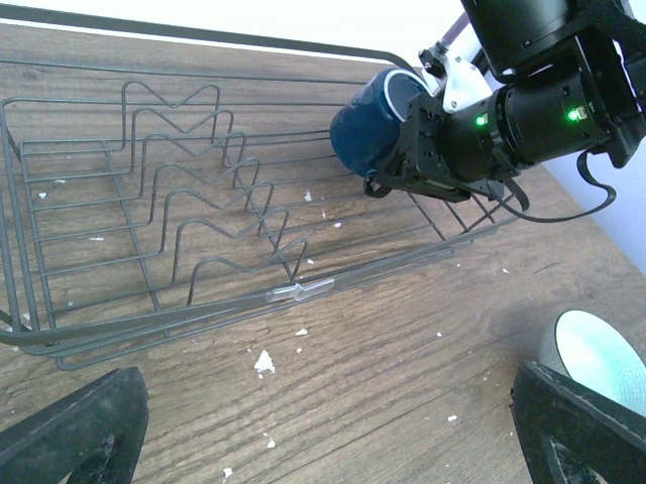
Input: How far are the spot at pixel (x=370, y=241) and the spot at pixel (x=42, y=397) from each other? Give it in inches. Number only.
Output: 12.1
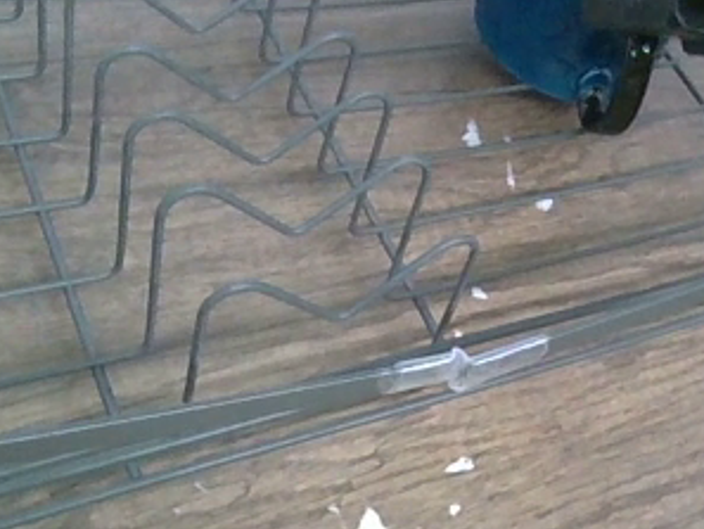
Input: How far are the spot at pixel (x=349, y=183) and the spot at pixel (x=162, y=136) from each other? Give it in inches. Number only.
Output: 2.9
